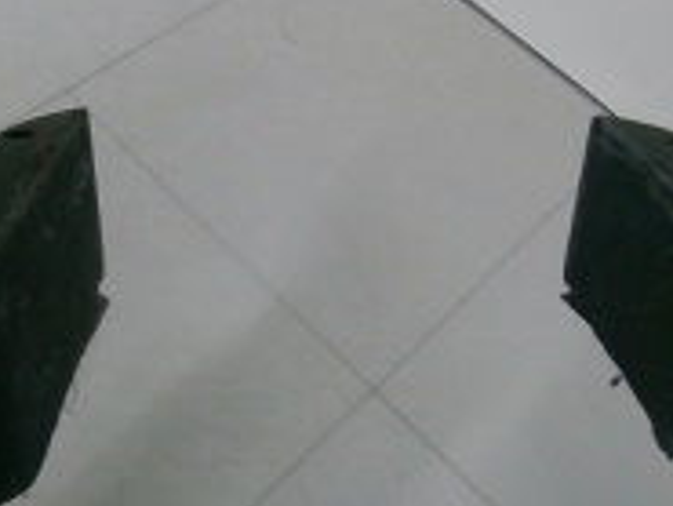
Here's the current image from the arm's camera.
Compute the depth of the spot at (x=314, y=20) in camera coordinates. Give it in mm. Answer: 193 millimeters
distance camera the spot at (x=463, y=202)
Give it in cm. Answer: 17.3 centimeters
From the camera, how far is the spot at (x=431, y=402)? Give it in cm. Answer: 14.8 centimeters
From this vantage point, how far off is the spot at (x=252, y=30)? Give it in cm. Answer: 18.8 centimeters
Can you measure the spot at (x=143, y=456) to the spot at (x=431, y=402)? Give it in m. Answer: 0.053 meters
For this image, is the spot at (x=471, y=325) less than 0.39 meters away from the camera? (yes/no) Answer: yes
